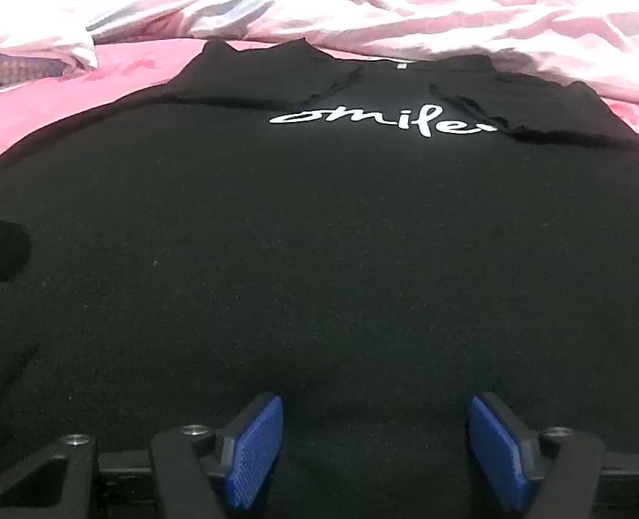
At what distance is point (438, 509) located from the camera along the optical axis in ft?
0.387

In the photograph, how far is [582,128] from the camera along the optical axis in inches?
14.15

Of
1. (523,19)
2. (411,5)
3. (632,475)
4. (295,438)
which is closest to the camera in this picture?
(632,475)

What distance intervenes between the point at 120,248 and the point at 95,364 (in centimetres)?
7.0

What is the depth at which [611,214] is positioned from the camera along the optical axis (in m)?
0.253

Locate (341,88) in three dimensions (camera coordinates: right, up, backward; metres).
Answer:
(0.018, 0.154, -0.471)

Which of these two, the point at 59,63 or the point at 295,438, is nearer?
the point at 295,438

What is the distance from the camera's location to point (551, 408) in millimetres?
147

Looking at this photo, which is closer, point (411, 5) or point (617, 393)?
point (617, 393)

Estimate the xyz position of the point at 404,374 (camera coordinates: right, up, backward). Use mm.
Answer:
(26, -35, -160)

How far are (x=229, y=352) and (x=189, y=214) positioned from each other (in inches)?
3.92

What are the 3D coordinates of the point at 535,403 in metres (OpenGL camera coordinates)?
(0.064, -0.043, -0.148)

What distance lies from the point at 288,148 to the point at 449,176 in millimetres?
99

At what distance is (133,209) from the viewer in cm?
25.2

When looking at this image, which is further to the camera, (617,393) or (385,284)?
(385,284)

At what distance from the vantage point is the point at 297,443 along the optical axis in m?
0.140

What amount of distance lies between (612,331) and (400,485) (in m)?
0.101

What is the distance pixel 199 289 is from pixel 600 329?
147 mm

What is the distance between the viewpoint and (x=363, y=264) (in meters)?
0.212

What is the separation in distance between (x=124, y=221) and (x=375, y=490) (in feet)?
0.569

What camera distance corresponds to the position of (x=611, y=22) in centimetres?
55.0

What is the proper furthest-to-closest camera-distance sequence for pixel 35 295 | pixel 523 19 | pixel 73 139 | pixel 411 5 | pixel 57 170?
1. pixel 411 5
2. pixel 523 19
3. pixel 73 139
4. pixel 57 170
5. pixel 35 295

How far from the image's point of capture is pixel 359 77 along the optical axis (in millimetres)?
512
